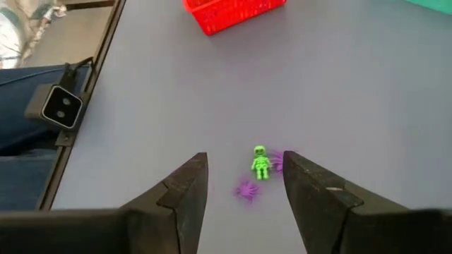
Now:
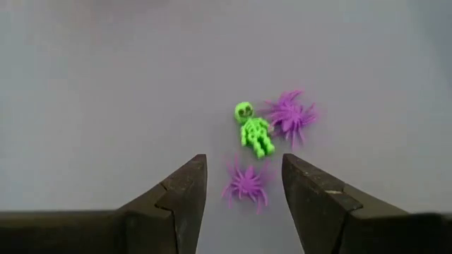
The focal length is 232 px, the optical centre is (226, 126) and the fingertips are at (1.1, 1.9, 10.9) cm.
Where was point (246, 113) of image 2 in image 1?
[259, 152]
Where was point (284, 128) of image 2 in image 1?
[278, 168]
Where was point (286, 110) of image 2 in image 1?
[282, 159]
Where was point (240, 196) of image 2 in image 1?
[241, 197]
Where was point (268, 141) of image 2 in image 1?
[266, 172]
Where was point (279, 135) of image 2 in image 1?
[274, 171]
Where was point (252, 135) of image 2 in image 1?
[258, 165]
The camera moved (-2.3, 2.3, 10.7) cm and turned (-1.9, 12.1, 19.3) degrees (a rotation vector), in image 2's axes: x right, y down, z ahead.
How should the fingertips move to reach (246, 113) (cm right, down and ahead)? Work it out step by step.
In image 1: (259, 152)
Lens distortion: small
With the camera's turn undone = (259, 152) rotated by (1.9, -12.1, -19.3) degrees = (216, 140)
Parallax in x = 216 - 246 = -30 px
Pixels from centre = 216 - 226 = -10 px
Depth = (focal length · move right - pixels from centre · move ahead) / parallax = (232 · (-2.3) - (-10) · 10.7) / (-30) = (-533.6 - (-107)) / (-30) = -426.6 / (-30) = 14.2 cm
Right of the camera = (x - centre x) · depth / focal length = (246 - 226) · 14.2 / 232 = 1.2 cm
Down from the camera = (y - centre y) · depth / focal length = (113 - 126) · 14.2 / 232 = -0.8 cm
Offset = (right, down, depth) - fingertips = (1.2, -0.8, 14.2) - (1.1, 1.9, 10.9) = (0.1, -2.7, 3.3) cm
Would closing now pinch that exact spot? no
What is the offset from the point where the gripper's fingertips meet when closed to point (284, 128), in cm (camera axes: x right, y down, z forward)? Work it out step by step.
In image 1: (278, 168)
Lens distortion: small
With the camera's turn undone = (278, 168) rotated by (1.9, -12.1, -19.3) degrees = (238, 148)
Parallax in x = 238 - 284 = -46 px
Pixels from centre = 238 - 226 = 12 px
Depth = (focal length · move right - pixels from centre · move ahead) / parallax = (232 · (-2.3) - 12 · 10.7) / (-46) = (-533.6 - 128.4) / (-46) = -662 / (-46) = 14.4 cm
Right of the camera = (x - centre x) · depth / focal length = (284 - 226) · 14.4 / 232 = 3.6 cm
Down from the camera = (y - centre y) · depth / focal length = (128 - 126) · 14.4 / 232 = 0.1 cm
Offset = (right, down, depth) - fingertips = (3.6, 0.1, 14.4) - (1.1, 1.9, 10.9) = (2.5, -1.8, 3.5) cm
Would closing now pinch that exact spot? no
